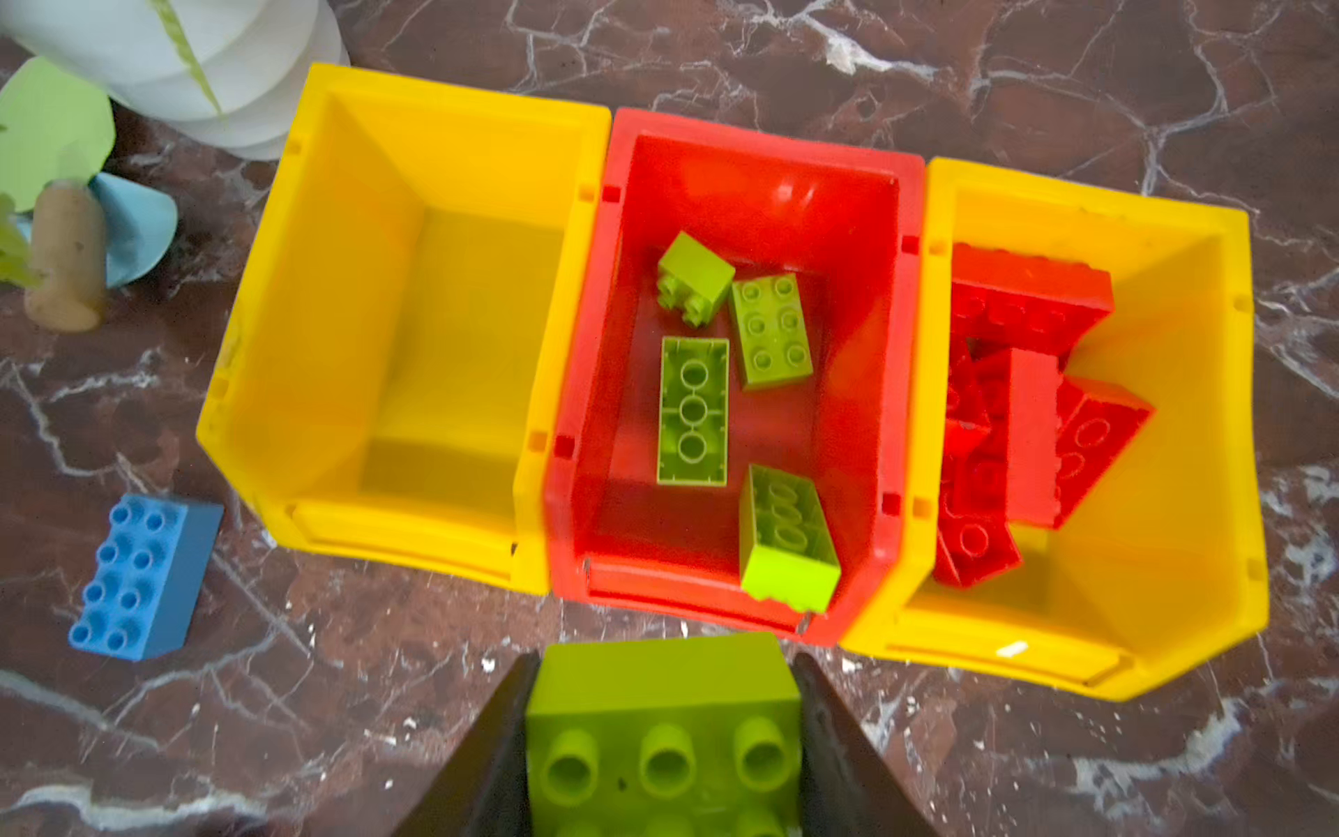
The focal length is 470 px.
Operator: If this photo were mirrored side-to-side, on which side of centre would the adjoining yellow bin at 379,413 be: right or left?
Robot: right
Operator: If the blue brick at 141,591 were knocked straight sideways toward the closer of the photo's left and right edges, which edge would it head for, left or right?
Robot: left
Operator: If the camera panned left, would the blue brick at 141,591's distance from the centre of the view grow?
Robot: no
